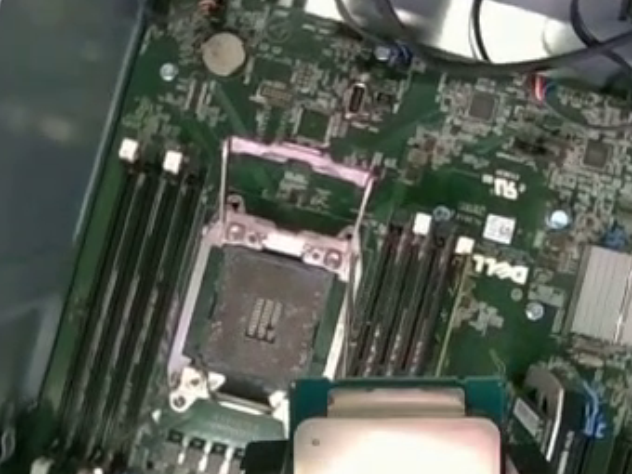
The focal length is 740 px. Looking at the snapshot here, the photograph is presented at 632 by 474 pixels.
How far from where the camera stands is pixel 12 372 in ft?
1.07

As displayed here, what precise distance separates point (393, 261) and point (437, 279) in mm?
23

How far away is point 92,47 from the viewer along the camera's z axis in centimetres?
29.2

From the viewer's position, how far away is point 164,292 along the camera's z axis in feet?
1.13

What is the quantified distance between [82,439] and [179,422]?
0.146 ft

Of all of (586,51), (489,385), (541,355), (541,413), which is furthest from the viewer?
(541,355)

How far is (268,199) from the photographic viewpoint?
1.136 ft

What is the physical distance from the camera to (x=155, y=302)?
346 millimetres

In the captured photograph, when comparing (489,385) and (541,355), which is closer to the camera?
(489,385)

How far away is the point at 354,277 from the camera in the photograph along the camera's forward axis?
341mm

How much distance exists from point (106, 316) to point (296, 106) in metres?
0.13

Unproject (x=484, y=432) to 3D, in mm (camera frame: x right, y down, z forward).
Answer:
(34, 39, 152)

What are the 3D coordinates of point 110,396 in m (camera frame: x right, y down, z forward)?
(-0.094, 0.073, 0.351)

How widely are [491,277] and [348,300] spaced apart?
0.222 ft

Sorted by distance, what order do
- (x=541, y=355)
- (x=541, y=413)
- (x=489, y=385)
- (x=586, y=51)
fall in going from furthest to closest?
(x=541, y=355), (x=586, y=51), (x=541, y=413), (x=489, y=385)

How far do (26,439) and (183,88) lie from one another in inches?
6.93

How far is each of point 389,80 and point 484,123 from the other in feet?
0.16

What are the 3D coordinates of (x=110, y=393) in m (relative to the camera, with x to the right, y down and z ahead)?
(-0.094, 0.071, 0.350)

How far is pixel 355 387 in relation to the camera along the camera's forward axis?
156mm

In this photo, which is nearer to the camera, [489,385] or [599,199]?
[489,385]

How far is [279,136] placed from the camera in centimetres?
34.5

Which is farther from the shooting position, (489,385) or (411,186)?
(411,186)

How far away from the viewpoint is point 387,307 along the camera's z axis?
343 mm
